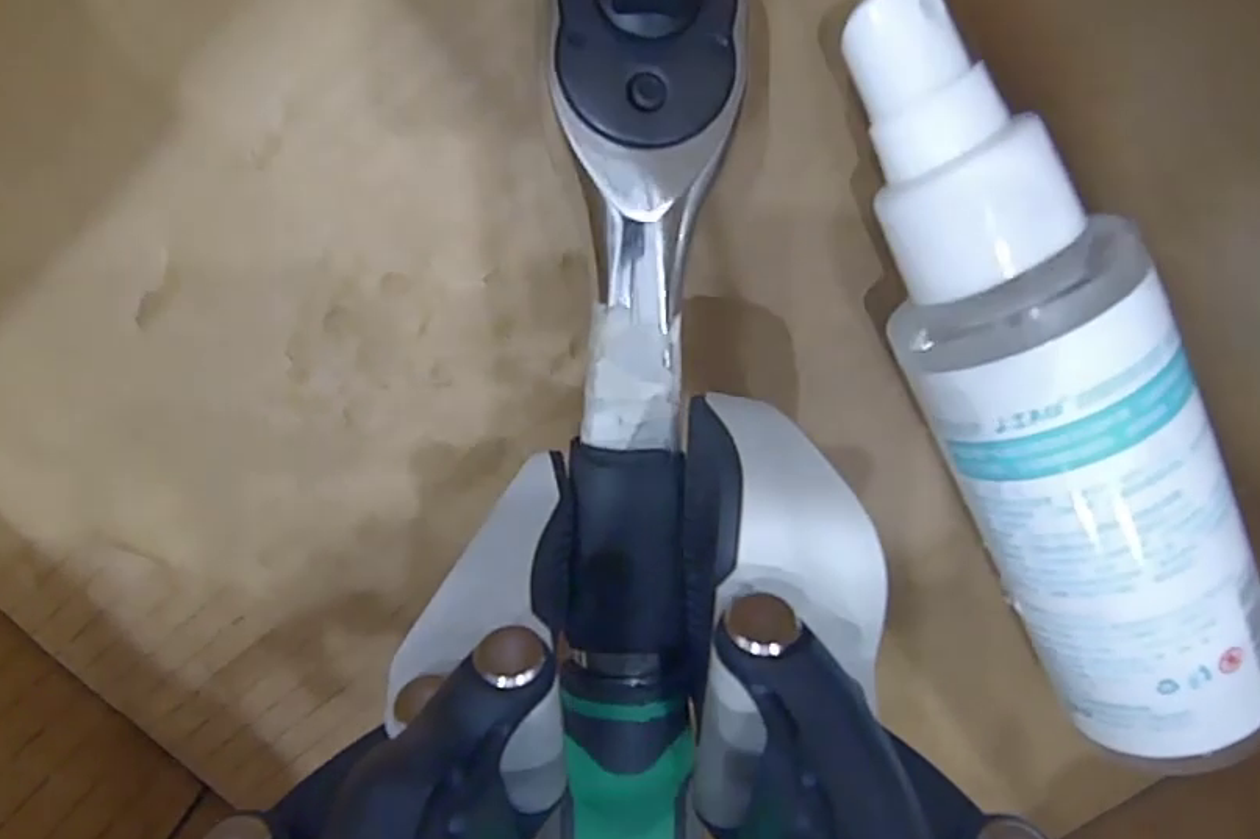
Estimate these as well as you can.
the white-and-teal label physical width - 3.8 cm.
the white-and-teal label distance from viewpoint - 11.2 cm.
the ratchet distance from viewpoint - 9.8 cm.
